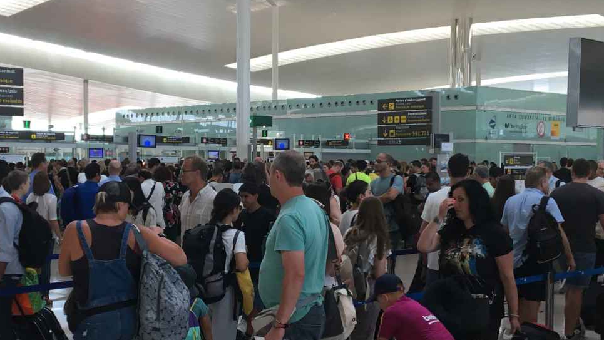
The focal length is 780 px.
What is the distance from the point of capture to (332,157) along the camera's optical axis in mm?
28835

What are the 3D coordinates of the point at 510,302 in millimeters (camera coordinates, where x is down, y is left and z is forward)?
(807, -1264, 4762)

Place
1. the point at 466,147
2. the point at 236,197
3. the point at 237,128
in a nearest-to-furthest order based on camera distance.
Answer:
the point at 236,197, the point at 237,128, the point at 466,147

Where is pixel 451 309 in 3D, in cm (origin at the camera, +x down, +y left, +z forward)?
(81, -86, 451)

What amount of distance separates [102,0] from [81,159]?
640cm

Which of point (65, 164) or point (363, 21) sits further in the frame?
point (363, 21)

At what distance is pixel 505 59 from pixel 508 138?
61.0 feet

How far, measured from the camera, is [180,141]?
96.4 ft

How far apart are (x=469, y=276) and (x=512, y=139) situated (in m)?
22.7

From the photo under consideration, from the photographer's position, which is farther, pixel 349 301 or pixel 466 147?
pixel 466 147

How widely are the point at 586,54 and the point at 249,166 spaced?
7.78 m

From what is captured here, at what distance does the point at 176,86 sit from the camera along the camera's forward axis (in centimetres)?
4764

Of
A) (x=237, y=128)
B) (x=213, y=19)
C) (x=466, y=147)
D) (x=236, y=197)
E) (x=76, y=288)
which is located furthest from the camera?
(x=213, y=19)

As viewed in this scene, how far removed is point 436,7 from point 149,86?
21029 mm

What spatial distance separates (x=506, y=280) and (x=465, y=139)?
21336mm

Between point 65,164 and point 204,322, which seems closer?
point 204,322

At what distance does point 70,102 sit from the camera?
52788 mm

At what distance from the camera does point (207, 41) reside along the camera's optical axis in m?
34.9

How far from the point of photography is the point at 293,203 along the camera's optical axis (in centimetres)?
392

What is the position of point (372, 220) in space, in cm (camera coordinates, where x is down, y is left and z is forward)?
(36, -50, 558)

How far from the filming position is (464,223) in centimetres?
477

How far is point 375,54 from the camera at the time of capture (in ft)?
133

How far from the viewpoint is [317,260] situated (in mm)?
3973
